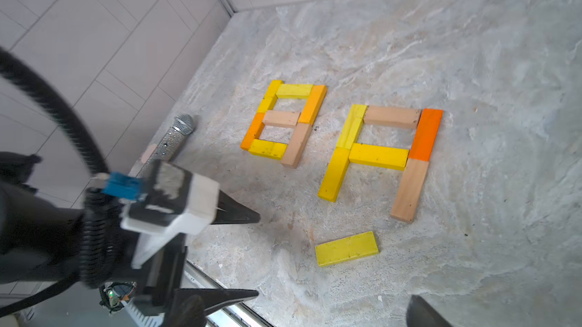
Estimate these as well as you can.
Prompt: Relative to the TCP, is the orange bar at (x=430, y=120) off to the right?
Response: yes

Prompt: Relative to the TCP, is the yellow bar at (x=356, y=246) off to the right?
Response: yes

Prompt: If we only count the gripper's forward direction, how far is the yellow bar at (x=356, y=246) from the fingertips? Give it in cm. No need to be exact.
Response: Approx. 19 centimeters.

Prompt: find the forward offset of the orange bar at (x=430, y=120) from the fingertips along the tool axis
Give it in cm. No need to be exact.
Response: 30 centimeters forward.

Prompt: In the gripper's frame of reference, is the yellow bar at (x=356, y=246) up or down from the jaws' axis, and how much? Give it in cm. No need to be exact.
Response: 15 centimeters down.

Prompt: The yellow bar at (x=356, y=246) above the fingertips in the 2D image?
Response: Yes.

